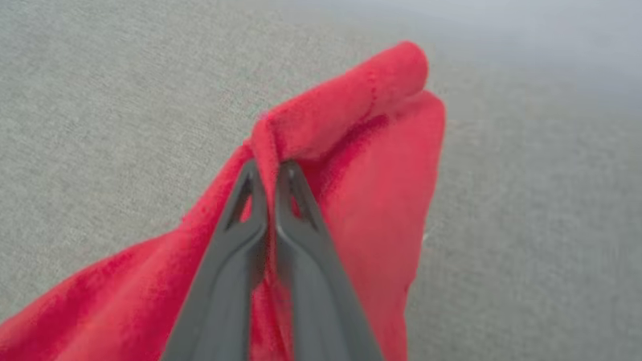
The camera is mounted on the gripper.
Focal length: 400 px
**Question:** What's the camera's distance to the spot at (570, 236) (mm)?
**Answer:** 236

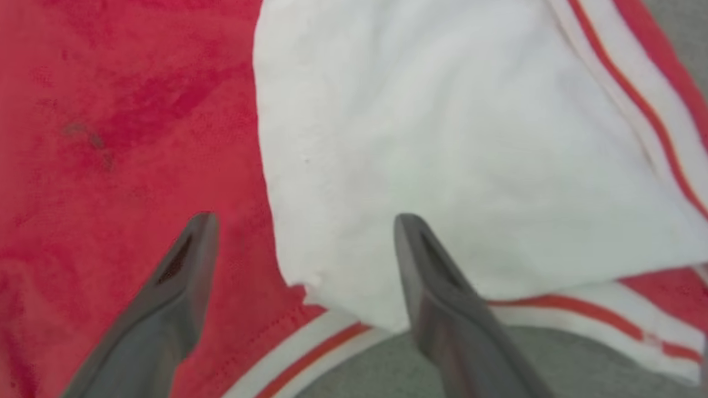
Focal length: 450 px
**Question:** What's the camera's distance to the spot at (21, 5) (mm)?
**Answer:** 138

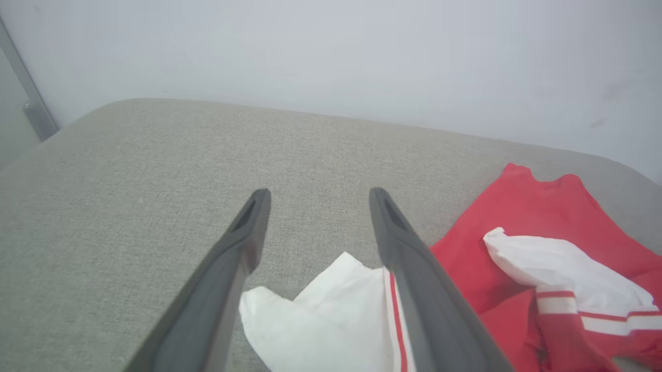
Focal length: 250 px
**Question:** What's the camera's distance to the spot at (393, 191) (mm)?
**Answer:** 301

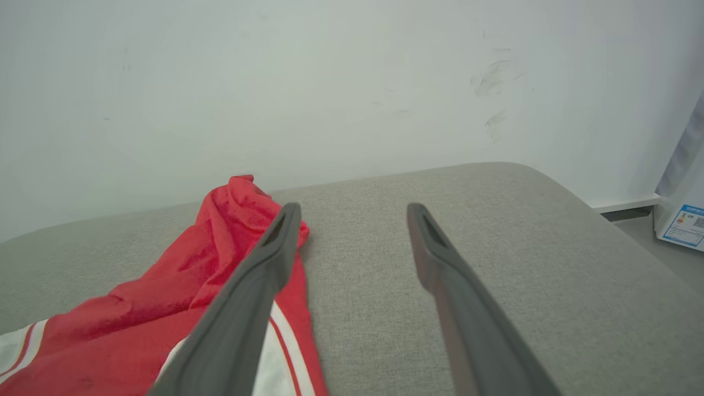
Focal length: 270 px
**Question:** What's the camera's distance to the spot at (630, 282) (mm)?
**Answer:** 245

